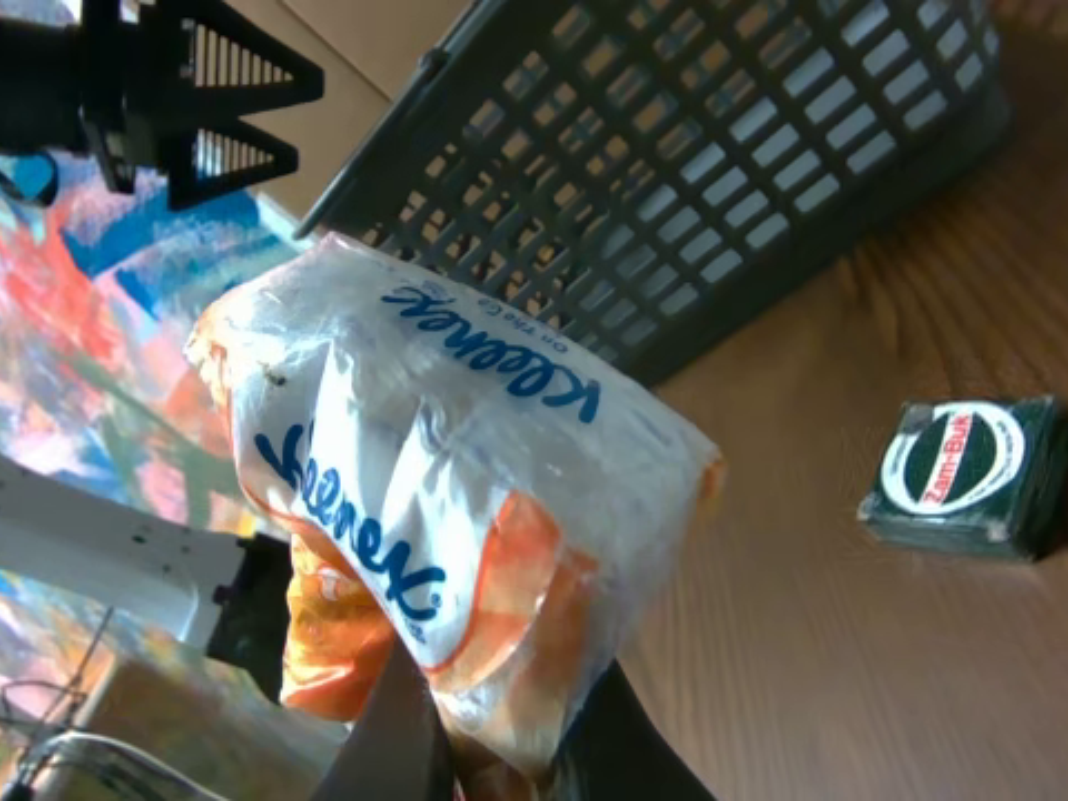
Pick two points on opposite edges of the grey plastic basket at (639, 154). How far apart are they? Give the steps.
True span ~ 36.9 cm
Opposite edges: (325, 191), (928, 191)
Span in pixels = 928 - 325 = 603 px
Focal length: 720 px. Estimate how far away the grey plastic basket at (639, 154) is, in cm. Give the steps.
Distance = focal length * true span / span in pixels = 720 * 36.9 / 603 = 44.1 cm
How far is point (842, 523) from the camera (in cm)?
34.7
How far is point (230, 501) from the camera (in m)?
1.246
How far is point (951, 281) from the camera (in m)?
0.388
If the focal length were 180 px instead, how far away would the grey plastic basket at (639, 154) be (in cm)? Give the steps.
Distance = focal length * true span / span in pixels = 180 * 36.9 / 603 = 11.0 cm
